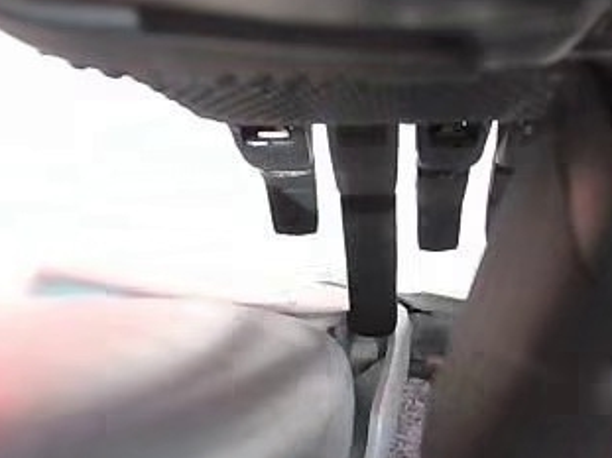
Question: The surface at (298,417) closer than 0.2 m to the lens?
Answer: Yep.

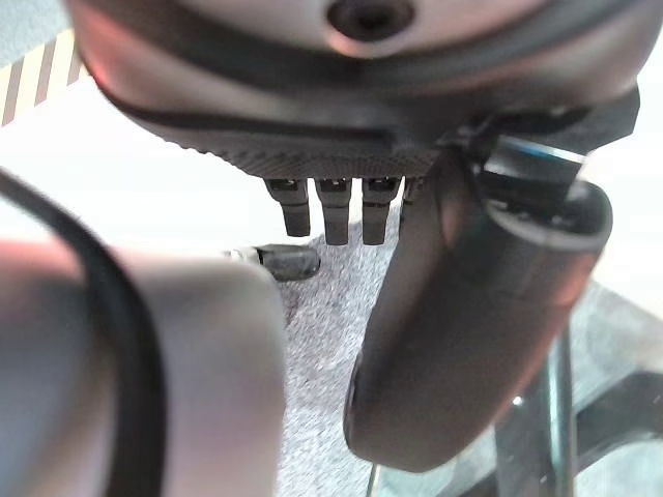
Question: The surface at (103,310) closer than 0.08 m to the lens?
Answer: Nope.

